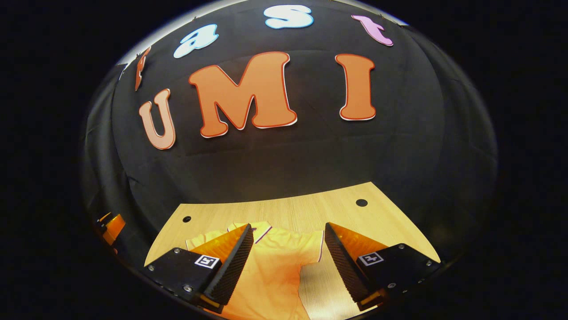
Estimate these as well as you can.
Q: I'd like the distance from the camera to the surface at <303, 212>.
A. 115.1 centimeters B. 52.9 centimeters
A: B. 52.9 centimeters
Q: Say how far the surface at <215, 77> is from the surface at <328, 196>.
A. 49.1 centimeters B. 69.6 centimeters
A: B. 69.6 centimeters
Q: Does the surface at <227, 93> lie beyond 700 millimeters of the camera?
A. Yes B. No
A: B. No
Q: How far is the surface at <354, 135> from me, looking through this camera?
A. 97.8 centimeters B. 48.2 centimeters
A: B. 48.2 centimeters
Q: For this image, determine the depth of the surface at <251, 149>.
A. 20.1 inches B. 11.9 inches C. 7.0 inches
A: A. 20.1 inches
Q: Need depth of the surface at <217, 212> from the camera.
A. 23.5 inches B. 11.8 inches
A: A. 23.5 inches
